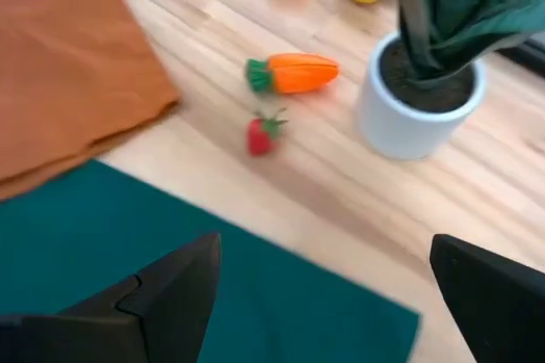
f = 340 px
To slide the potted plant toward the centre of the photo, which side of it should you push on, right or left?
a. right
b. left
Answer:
a. right
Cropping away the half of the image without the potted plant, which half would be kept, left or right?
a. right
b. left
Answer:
a. right
